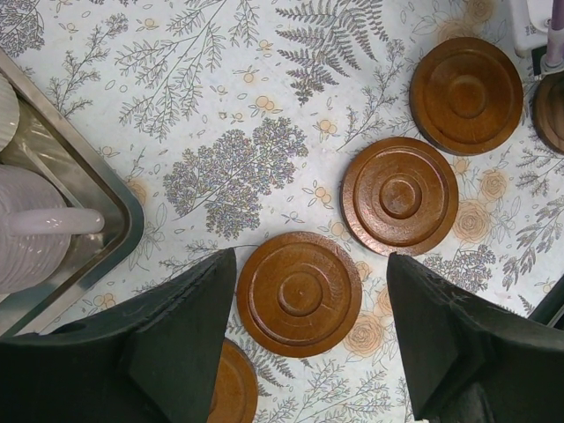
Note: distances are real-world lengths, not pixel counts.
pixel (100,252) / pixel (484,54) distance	388 millimeters
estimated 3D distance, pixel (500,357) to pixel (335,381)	309 millimeters
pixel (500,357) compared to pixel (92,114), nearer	pixel (500,357)
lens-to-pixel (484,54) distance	338 millimeters
